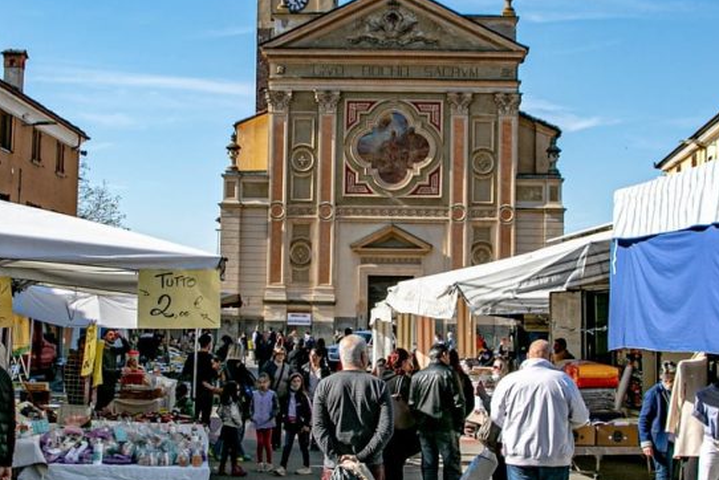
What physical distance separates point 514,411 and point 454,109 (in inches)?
1616

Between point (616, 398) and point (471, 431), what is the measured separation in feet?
18.6

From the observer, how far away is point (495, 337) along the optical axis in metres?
45.2

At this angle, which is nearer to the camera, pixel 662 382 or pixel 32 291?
pixel 662 382

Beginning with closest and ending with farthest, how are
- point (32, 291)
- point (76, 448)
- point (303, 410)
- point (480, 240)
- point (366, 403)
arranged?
point (366, 403), point (76, 448), point (303, 410), point (32, 291), point (480, 240)

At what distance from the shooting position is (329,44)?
49415 mm

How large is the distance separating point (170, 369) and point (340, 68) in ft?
72.6

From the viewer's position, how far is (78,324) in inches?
914

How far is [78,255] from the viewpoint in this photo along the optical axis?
34.6 feet

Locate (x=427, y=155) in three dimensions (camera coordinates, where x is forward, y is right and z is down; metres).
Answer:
(49.40, 2.79, -3.43)

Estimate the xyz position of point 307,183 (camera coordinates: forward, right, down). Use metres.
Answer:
(49.73, -2.13, -2.30)

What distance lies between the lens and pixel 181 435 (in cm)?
1138

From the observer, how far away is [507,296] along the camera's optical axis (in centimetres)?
1593

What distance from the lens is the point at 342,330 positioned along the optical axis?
47.9 m

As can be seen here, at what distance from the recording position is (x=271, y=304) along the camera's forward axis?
4893cm

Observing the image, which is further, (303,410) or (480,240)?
(480,240)

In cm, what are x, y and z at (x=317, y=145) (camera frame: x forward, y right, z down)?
(4950, -169, -386)

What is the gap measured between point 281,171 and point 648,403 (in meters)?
38.8

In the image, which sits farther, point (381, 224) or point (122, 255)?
point (381, 224)

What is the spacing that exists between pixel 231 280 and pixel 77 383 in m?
29.0

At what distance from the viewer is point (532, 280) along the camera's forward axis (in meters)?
15.5

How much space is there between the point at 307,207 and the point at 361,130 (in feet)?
12.6

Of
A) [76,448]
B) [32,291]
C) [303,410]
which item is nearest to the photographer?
[76,448]
